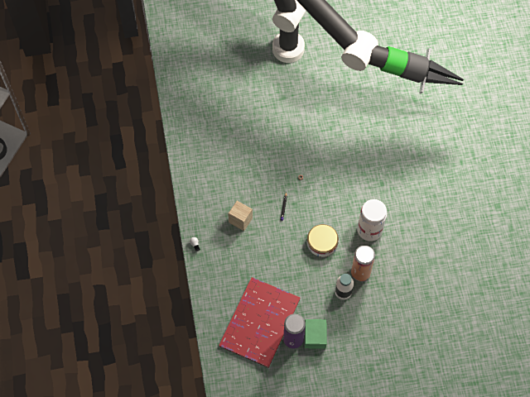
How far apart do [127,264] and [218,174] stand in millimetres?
969

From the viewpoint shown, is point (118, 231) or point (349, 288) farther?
point (118, 231)

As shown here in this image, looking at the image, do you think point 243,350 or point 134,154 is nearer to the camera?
point 243,350

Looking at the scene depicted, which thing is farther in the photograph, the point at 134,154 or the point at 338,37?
the point at 134,154

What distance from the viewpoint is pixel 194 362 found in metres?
3.740

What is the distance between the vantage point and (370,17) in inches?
128.63

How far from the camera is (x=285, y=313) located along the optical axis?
9.390 feet

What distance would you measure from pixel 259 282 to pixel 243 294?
5.5cm

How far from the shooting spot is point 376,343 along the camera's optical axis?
2840mm

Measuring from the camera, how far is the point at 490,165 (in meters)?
3.059

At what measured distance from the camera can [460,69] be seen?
3.190 m

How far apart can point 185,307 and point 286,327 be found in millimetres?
1155

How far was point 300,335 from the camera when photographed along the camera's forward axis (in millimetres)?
2740

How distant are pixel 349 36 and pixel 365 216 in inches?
18.59

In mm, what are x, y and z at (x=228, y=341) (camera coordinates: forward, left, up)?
(2831, 96, -374)

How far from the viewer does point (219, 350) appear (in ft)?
9.295

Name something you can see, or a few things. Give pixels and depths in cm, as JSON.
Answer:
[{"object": "book", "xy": [259, 322], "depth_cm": 285.3}]

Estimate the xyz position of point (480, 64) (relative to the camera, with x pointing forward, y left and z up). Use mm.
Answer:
(3197, -637, 395)
